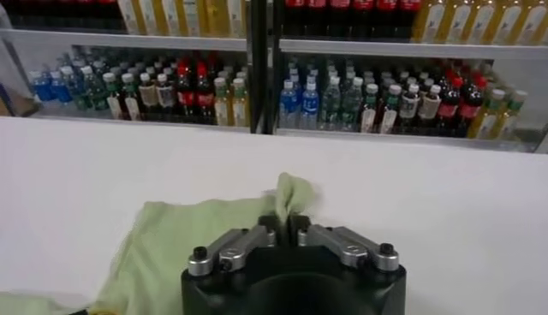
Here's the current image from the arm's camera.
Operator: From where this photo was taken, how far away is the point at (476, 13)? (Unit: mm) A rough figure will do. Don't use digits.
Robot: Eight hundred thirty-nine millimetres
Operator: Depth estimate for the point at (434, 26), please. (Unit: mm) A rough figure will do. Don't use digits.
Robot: Eight hundred fifty-two millimetres
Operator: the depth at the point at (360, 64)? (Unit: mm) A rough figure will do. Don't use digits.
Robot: One thousand six millimetres
